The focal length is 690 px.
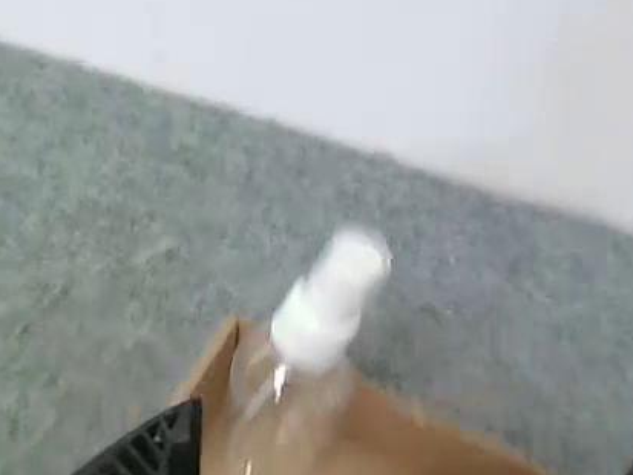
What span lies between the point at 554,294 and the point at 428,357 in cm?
10.8

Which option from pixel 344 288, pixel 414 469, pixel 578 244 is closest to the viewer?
pixel 344 288

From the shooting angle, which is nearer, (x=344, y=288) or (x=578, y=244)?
(x=344, y=288)

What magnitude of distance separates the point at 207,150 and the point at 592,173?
282mm

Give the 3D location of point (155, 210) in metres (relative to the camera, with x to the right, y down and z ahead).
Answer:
(-0.106, -0.018, 0.450)

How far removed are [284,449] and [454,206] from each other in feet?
0.783

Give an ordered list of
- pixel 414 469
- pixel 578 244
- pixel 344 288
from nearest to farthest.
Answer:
pixel 344 288 → pixel 414 469 → pixel 578 244

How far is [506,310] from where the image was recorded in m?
0.461

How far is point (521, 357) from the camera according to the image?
440 mm

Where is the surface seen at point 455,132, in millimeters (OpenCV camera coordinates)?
(102, -77, 521)

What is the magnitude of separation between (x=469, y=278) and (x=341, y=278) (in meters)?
0.228

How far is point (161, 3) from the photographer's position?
0.488 meters

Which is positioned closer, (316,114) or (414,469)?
(414,469)

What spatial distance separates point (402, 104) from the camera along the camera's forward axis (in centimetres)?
51.0

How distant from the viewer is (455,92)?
49.6cm

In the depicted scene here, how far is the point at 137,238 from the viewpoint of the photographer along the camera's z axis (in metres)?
0.433

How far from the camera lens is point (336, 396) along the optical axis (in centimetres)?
33.0

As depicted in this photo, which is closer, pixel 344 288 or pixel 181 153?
pixel 344 288

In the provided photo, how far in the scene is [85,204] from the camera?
44.2 cm

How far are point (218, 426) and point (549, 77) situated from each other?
311mm

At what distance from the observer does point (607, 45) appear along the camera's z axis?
44.9cm

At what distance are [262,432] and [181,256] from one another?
13.7cm

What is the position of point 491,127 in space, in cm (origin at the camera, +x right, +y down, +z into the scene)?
(12.5, -7.8, 51.2)
